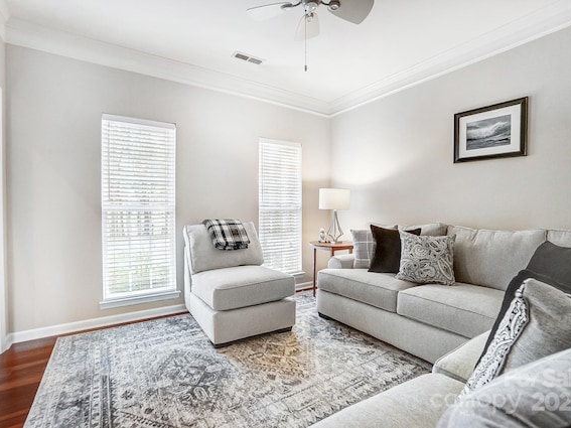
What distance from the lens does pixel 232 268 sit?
10.4 feet

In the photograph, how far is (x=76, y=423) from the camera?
5.50 feet

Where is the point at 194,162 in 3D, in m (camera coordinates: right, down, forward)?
(-1.08, -0.61, 3.56)

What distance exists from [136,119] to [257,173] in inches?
60.9

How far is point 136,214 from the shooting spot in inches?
127

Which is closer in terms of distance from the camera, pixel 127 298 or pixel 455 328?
pixel 455 328

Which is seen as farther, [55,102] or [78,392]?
[55,102]

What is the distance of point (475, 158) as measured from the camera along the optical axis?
299 cm

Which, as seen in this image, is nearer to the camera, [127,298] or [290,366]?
[290,366]

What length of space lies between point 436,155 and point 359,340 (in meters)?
2.16

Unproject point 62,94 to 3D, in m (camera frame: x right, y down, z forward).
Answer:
(-2.13, -1.15, 2.87)

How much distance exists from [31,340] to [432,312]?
3.47 meters

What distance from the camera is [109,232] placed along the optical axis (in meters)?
3.09

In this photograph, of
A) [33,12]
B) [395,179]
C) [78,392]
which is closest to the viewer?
[78,392]

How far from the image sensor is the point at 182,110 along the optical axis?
348 centimetres

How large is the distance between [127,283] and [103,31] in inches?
97.5

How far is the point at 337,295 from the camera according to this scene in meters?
3.05

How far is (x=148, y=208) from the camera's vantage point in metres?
3.27

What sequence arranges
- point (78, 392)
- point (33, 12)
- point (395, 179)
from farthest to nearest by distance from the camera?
point (395, 179)
point (33, 12)
point (78, 392)

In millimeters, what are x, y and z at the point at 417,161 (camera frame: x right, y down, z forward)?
(1552, -616, 3517)

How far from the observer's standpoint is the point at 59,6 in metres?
2.45

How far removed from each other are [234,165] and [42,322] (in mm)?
2526

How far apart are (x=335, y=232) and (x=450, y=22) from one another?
283 cm
